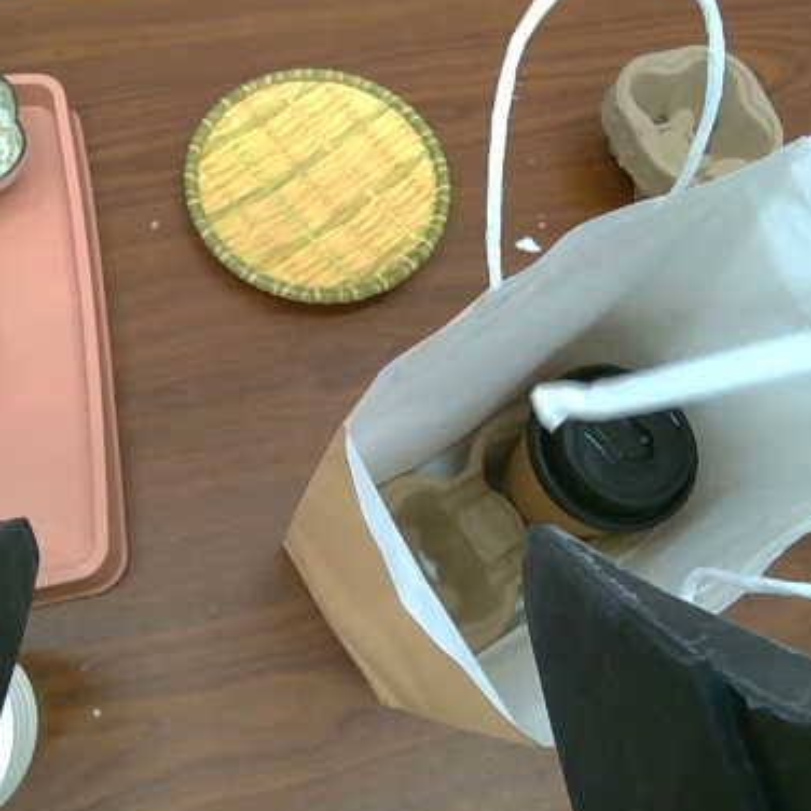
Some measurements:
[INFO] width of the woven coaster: 0.178 m.
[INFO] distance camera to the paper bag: 0.341 m.
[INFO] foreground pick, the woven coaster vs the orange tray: The orange tray.
